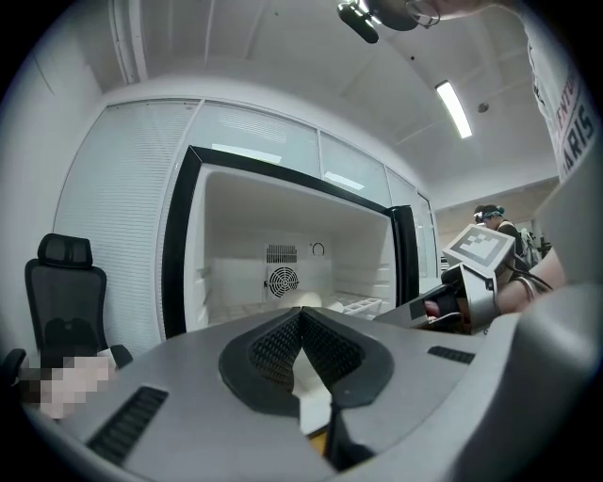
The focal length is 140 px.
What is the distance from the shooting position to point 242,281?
11.83 inches

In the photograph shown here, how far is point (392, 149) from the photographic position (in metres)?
1.943

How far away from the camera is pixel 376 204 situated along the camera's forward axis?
269 mm

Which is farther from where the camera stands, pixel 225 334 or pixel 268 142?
pixel 268 142

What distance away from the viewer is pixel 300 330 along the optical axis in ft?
0.320

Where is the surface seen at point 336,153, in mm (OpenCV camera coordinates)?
(338, -830, 1234)

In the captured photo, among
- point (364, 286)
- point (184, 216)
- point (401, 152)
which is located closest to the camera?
point (184, 216)

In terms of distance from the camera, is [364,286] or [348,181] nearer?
[364,286]

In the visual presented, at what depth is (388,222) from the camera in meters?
0.292

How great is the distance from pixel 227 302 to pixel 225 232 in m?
0.154

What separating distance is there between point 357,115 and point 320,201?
2.403 m

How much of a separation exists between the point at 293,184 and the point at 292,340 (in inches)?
6.34

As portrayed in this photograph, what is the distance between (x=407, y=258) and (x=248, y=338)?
327 mm

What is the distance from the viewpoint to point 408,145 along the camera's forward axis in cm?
223.4

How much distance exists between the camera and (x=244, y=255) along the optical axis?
0.311 m

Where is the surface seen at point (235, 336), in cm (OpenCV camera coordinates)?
(-3.6, 5.2, 6.3)

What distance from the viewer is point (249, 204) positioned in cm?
19.5
